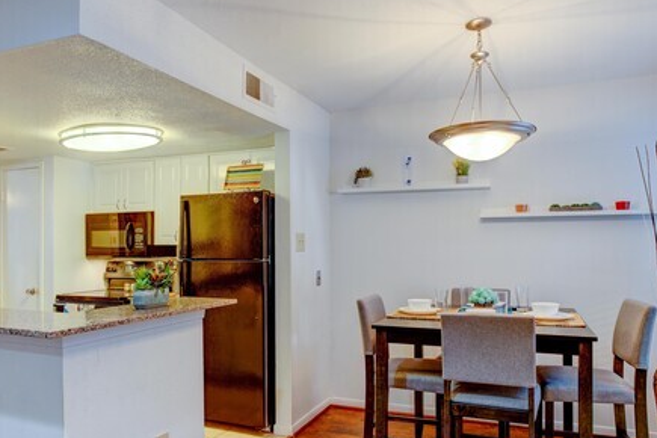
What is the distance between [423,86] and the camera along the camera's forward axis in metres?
3.63

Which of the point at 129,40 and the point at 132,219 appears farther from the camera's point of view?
the point at 132,219

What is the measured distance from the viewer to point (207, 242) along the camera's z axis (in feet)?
11.9

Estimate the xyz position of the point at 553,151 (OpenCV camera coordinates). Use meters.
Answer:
(1.55, -0.46, 3.67)

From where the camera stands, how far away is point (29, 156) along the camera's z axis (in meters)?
4.30

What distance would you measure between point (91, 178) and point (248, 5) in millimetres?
2963

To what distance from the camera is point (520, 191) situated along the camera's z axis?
3718 mm

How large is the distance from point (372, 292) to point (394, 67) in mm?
1722

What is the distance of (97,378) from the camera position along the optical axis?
1929 mm

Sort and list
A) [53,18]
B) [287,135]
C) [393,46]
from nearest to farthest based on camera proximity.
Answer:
[53,18] → [393,46] → [287,135]

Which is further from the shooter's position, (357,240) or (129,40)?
(357,240)

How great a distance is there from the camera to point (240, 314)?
3.54m

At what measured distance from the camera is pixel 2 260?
4.48 meters

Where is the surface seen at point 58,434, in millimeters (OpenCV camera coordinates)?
(-971, 773, 1787)

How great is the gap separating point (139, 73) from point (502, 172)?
255 cm

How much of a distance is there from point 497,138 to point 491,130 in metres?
0.10

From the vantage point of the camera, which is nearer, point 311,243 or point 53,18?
point 53,18

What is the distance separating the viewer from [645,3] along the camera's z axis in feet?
8.13

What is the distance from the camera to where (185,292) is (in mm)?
3673

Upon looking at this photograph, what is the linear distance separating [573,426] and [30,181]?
14.9 feet

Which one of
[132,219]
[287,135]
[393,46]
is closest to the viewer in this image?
[393,46]

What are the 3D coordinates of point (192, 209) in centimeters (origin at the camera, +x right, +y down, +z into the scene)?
(-98, -7, 369)

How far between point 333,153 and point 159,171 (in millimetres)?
1475
